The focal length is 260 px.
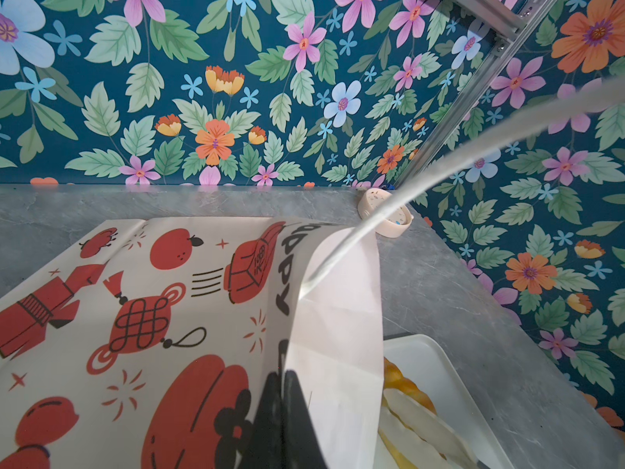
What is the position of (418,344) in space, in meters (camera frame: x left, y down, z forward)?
(-0.171, 0.168, 0.448)

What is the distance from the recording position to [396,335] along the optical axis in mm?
444

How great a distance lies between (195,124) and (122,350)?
14.34 inches

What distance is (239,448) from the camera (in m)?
0.10

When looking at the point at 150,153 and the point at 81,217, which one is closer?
the point at 81,217

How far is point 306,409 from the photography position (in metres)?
0.07

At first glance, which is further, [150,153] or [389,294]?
[389,294]

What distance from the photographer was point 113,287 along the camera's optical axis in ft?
0.67

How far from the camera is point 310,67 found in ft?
1.50

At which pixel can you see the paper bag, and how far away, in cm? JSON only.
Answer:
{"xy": [167, 304], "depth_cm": 17.9}

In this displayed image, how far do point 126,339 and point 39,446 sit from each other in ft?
0.22

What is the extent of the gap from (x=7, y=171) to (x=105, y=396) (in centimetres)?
39.7

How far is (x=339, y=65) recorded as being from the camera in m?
0.48

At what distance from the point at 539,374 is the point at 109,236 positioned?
29.07 inches

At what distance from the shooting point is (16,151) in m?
0.32

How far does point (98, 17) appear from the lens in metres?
0.28

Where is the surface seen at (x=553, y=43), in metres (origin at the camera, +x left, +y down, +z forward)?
(-0.479, -0.358, 0.588)
